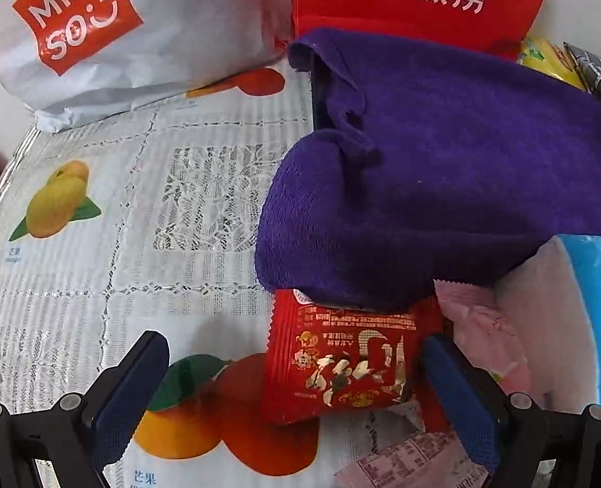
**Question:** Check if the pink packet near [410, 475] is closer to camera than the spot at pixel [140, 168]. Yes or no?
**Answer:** Yes

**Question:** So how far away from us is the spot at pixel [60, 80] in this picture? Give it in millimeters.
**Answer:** Roughly 173 millimeters.

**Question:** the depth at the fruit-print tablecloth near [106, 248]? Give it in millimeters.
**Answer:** About 154 millimeters.

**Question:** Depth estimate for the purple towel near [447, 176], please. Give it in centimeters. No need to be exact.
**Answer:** I'd estimate 18 centimeters.

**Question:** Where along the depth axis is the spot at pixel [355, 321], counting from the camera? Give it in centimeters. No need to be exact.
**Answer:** Depth: 11 centimeters.

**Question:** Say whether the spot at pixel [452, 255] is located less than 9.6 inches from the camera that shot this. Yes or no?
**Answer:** Yes

